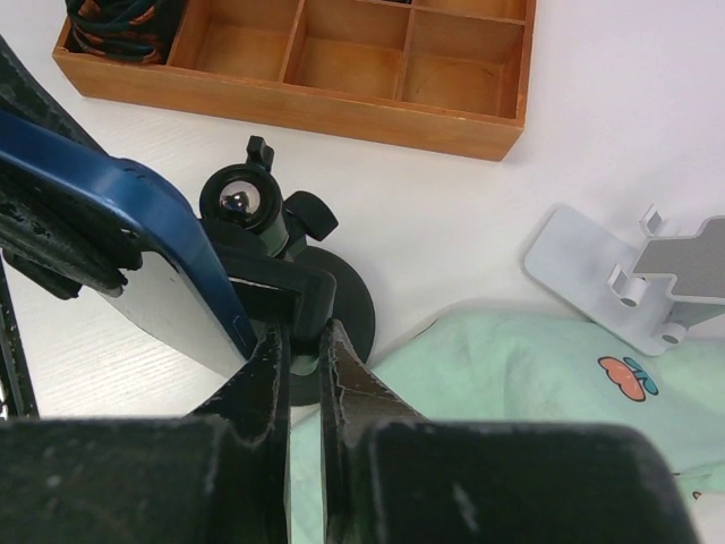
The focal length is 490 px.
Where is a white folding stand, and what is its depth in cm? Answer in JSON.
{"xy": [591, 277], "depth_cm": 34.4}
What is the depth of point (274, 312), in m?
0.135
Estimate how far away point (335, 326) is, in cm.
13.4
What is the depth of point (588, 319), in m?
0.343
